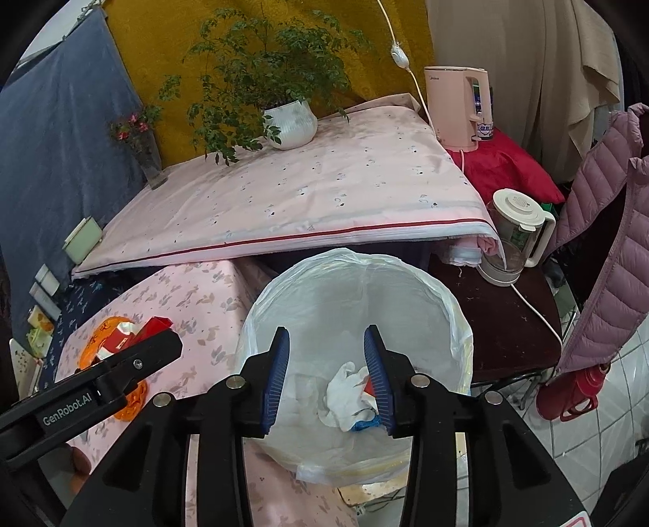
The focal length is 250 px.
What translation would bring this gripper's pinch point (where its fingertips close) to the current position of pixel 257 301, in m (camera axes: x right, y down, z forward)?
(-0.083, -0.001, 0.164)

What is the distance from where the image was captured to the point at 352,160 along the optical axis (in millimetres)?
501

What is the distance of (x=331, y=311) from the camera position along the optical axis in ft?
1.21

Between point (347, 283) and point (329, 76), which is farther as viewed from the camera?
point (329, 76)

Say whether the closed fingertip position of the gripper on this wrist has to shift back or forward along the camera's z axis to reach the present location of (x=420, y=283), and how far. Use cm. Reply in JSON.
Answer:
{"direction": "forward", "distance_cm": 14.2}

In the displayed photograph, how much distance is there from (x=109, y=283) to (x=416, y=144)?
105.0 cm

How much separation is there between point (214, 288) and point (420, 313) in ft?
1.01

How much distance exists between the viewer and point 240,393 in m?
0.07

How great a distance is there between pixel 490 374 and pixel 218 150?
0.83 m

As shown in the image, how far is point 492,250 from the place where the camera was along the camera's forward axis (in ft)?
1.09

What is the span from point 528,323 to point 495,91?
0.79 meters

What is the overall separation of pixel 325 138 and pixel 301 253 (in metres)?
0.45

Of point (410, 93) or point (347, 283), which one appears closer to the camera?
point (347, 283)

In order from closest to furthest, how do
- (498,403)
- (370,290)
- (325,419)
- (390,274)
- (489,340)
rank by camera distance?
(498,403) → (390,274) → (370,290) → (325,419) → (489,340)

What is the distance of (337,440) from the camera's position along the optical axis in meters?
0.32

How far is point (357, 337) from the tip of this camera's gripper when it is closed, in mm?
297

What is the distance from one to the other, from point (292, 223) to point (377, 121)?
535 mm

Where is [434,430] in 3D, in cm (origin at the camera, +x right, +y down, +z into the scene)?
(3.0, 4.4, 5.6)

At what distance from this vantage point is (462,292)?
55.4 cm

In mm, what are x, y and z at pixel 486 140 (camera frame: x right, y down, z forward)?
(486, -401, 569)

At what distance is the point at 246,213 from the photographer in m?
0.44

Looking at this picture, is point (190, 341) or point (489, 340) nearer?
point (190, 341)

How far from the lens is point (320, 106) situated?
747mm

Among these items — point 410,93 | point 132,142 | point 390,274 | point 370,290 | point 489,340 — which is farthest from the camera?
point 132,142

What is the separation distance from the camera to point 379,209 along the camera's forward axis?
342mm

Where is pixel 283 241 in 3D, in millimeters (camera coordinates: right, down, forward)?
(-65, -48, 375)

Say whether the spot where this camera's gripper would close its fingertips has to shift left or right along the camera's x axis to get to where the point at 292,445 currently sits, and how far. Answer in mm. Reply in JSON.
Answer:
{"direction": "left", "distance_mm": 33}
